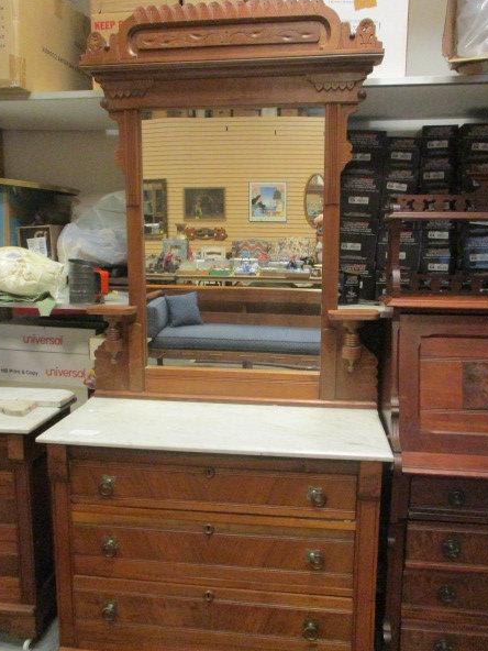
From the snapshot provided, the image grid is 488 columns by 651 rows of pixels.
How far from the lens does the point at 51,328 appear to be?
2163 millimetres

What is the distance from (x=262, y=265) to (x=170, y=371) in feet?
1.56

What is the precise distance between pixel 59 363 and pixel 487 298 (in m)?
1.59

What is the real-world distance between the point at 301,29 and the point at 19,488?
1.69 meters

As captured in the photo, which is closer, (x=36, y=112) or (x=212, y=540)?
(x=212, y=540)

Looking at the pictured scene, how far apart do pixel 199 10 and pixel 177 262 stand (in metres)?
0.76

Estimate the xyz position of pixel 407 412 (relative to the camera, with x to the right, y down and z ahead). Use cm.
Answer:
(47, 25, 157)

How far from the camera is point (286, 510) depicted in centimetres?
152

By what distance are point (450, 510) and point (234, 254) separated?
3.31ft

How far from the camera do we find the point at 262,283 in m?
1.80

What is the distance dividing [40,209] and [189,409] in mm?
1123

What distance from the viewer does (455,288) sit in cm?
163

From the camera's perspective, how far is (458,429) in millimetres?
1561

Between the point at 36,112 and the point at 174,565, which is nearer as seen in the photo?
the point at 174,565

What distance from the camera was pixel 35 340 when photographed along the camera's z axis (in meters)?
2.18

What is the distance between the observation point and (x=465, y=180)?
1812mm

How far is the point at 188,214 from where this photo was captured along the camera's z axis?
5.85 ft

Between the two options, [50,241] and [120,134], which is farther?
[50,241]

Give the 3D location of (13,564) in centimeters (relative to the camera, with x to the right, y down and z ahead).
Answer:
(-77, 80, 179)

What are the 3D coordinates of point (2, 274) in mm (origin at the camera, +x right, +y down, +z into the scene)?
(-866, -183, 1931)

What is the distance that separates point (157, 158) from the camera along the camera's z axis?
1.78 meters
